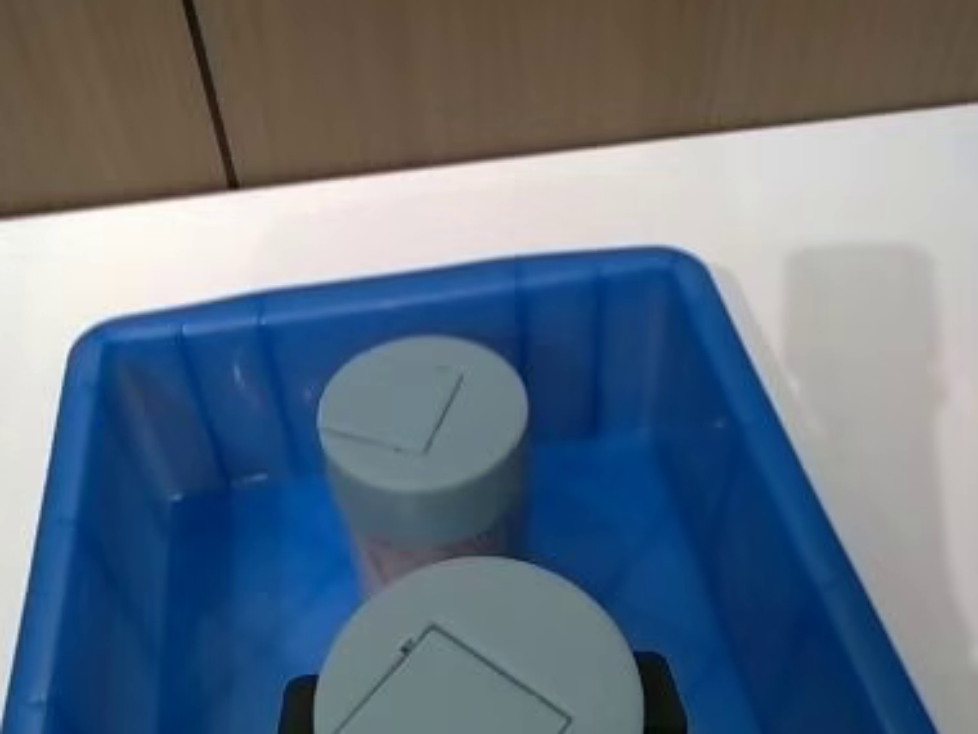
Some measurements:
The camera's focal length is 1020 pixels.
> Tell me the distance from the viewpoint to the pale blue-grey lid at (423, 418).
I'd say 22.5 cm.
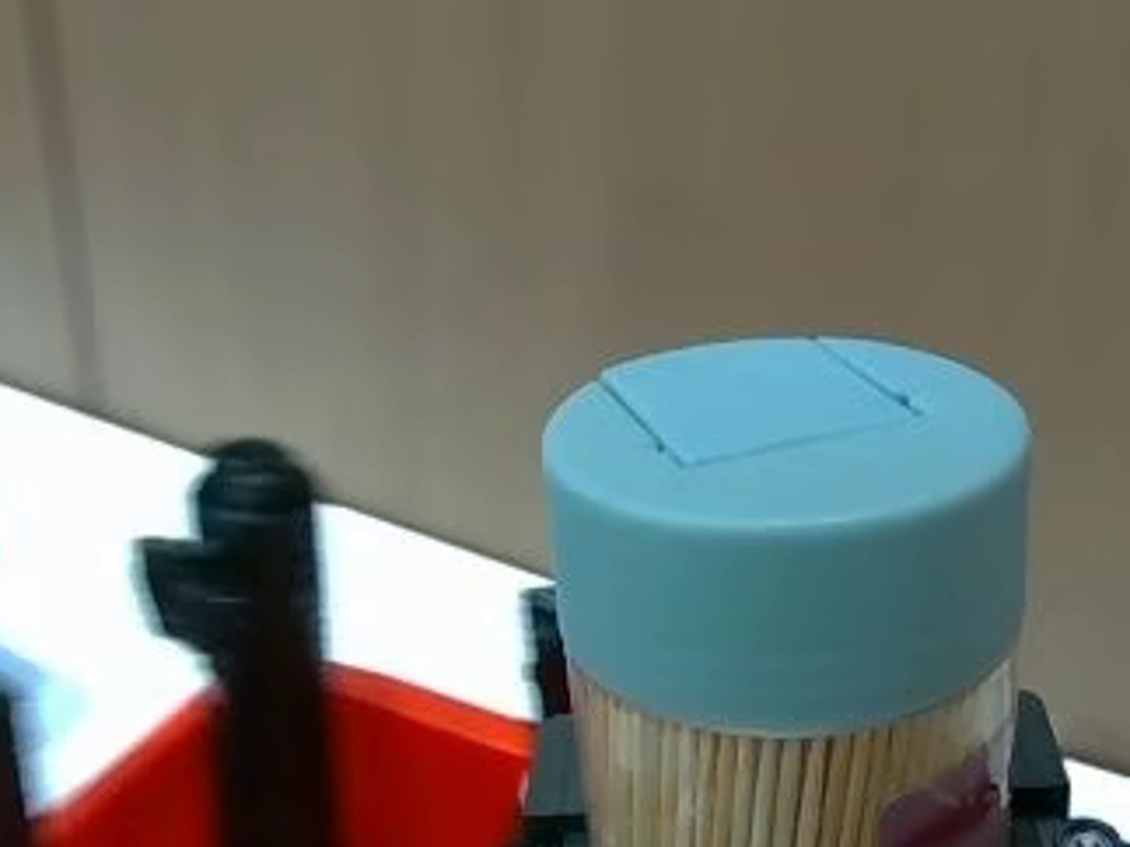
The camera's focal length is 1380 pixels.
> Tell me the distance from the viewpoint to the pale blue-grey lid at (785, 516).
I'd say 10.9 cm.
